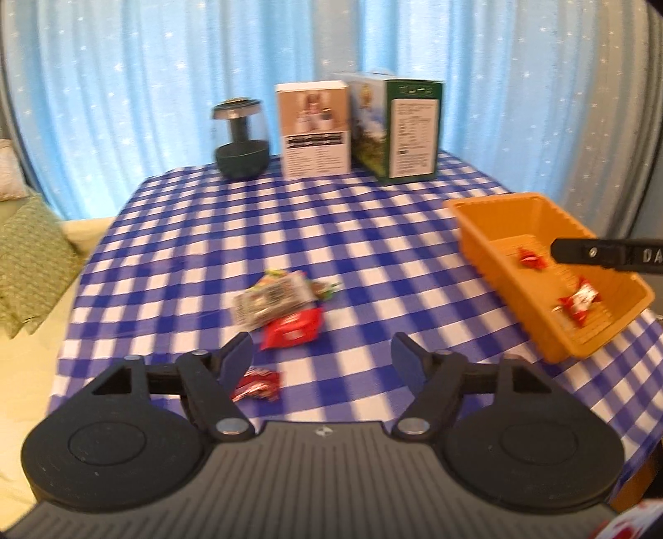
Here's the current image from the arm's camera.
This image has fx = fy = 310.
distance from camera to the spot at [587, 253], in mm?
roughly 161 mm
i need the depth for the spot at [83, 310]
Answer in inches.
roughly 12.9 in
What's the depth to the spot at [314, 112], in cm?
roughly 54.2 cm
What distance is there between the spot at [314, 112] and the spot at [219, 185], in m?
roughly 0.247 m
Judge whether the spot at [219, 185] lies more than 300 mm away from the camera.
yep
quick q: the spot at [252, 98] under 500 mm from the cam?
nope
